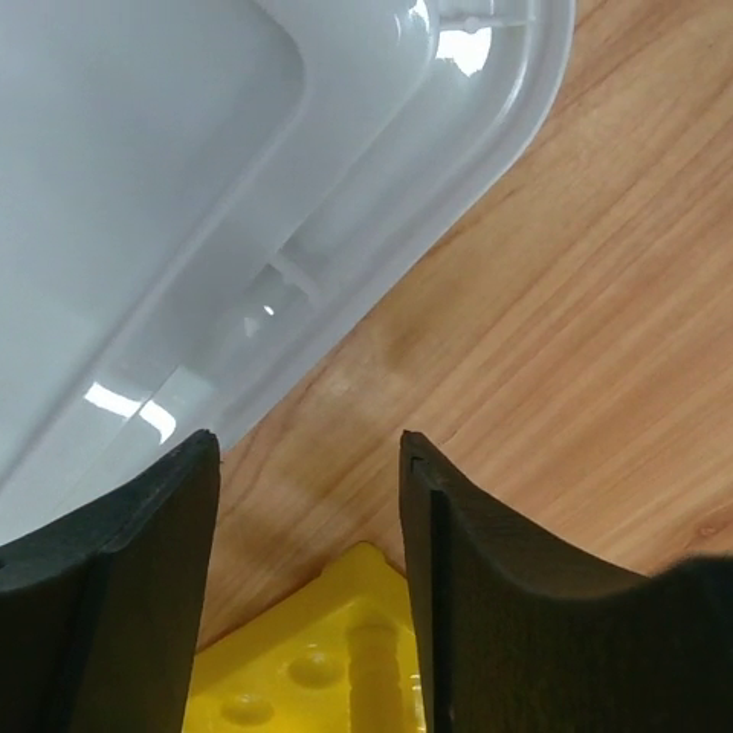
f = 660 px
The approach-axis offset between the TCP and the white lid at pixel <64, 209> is 1.2 in.
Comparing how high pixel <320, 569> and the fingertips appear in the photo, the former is lower.
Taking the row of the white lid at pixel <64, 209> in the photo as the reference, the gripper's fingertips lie below it.
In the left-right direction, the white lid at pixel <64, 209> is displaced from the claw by 2.0 in to the left.
